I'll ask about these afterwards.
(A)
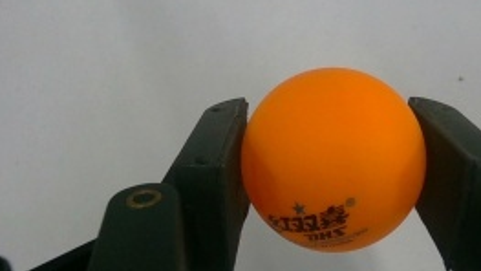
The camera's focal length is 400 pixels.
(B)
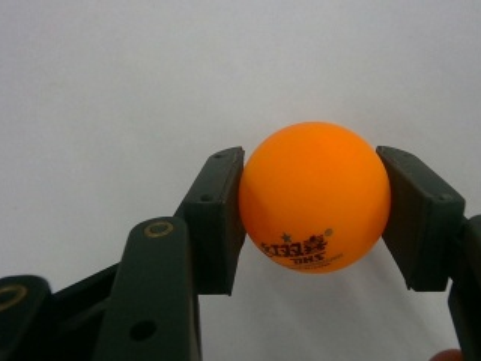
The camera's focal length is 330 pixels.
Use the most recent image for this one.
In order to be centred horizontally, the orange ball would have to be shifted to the left.
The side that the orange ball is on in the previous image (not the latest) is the right.
